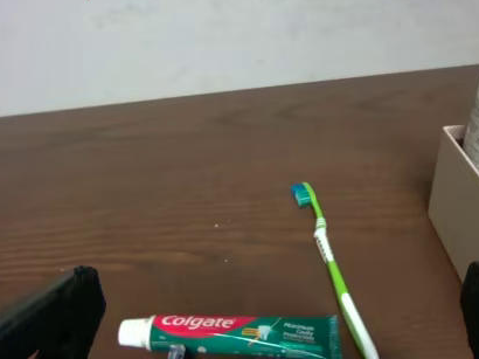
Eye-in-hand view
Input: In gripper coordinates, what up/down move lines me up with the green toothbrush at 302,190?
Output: down: 132 mm
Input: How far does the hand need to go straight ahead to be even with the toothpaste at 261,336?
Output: roughly 95 mm
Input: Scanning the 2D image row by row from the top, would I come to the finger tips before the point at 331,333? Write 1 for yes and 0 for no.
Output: 1
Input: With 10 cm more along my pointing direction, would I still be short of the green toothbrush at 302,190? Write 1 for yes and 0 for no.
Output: 1
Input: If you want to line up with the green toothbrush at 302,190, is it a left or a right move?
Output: right
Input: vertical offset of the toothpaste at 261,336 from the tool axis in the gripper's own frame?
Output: down: 143 mm
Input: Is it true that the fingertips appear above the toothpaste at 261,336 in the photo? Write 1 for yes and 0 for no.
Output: 1
